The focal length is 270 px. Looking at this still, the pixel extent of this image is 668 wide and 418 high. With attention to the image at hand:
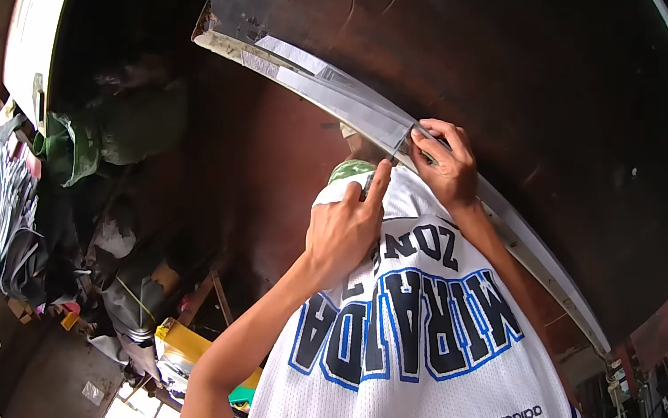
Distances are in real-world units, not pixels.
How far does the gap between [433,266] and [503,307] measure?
0.291ft

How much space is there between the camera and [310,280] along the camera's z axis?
308mm

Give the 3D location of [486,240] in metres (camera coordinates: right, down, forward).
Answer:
(0.213, 0.041, 0.337)

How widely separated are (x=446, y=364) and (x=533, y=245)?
339mm

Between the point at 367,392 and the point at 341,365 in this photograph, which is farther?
the point at 341,365

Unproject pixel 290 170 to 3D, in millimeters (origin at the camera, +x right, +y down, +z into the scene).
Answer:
(-223, -201, 1393)

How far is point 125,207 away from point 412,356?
2013 millimetres

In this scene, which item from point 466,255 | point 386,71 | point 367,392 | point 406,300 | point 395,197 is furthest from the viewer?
point 395,197

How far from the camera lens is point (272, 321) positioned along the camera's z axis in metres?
0.290

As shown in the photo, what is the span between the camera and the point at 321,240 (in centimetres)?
31.0

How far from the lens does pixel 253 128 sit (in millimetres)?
1264

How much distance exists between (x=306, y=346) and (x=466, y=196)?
0.931 ft

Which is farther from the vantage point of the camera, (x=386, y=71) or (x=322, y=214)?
(x=386, y=71)

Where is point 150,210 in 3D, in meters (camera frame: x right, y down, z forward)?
(-1.104, -0.016, 1.379)

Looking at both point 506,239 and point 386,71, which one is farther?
point 506,239

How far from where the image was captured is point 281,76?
352 mm

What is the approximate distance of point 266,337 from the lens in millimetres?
285

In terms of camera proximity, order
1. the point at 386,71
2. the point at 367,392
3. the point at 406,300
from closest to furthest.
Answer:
the point at 367,392 < the point at 406,300 < the point at 386,71

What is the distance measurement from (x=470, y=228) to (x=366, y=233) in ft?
0.533

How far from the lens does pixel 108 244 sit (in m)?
1.689

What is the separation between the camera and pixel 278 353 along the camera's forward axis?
0.230 meters

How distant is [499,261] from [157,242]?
5.547 ft

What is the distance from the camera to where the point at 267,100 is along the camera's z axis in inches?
46.79
